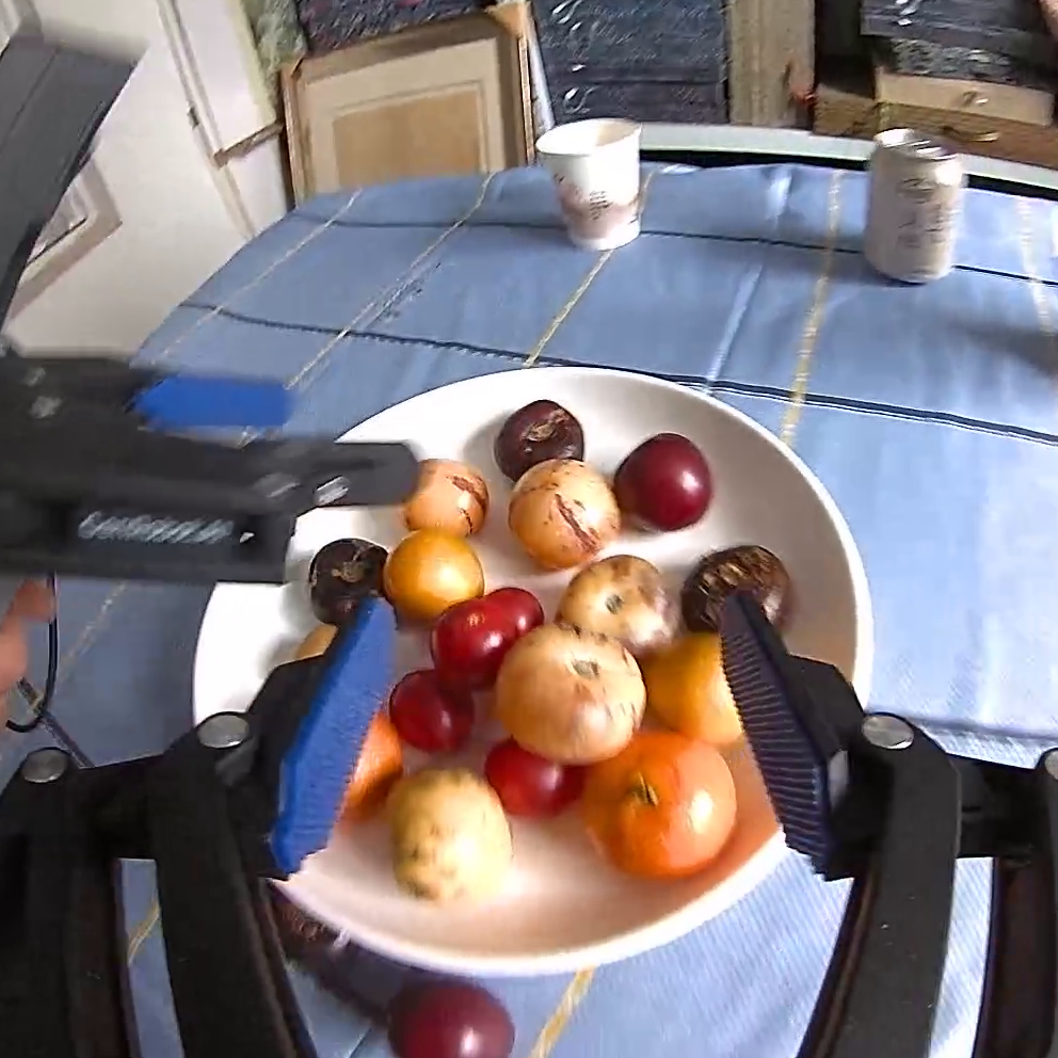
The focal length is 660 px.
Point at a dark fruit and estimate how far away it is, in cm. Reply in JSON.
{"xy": [541, 433], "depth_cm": 29.6}
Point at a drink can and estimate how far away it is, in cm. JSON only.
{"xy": [914, 173], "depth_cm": 33.0}
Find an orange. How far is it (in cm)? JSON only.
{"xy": [659, 803], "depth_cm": 15.6}
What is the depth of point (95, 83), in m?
0.088
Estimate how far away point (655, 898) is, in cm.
15.4
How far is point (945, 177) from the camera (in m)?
0.327
